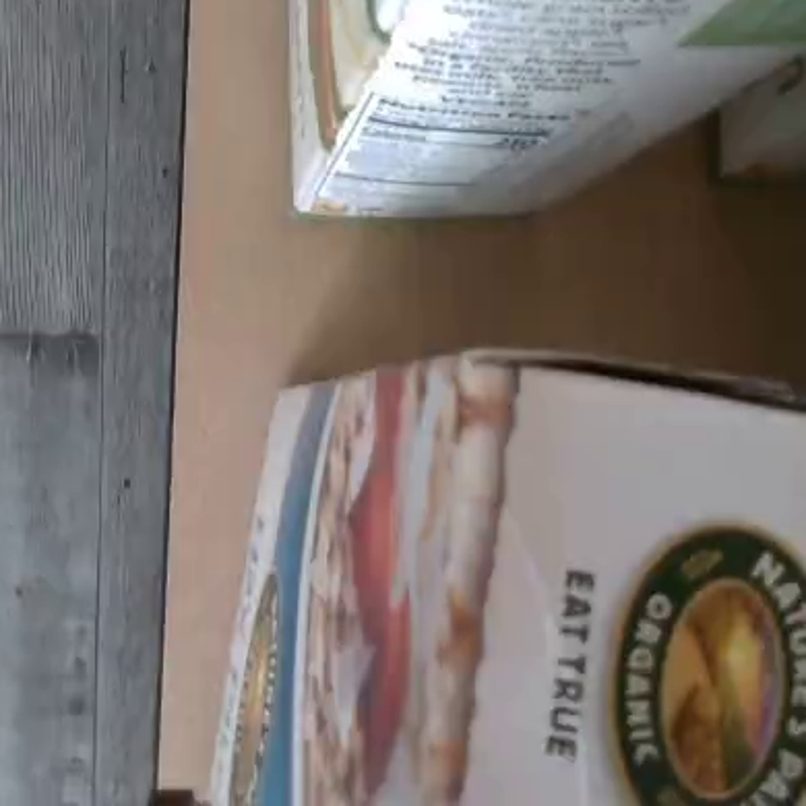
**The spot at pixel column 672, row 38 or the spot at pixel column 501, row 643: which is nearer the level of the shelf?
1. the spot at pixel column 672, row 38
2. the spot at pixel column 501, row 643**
1

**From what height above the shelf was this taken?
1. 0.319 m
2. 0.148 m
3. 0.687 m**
1

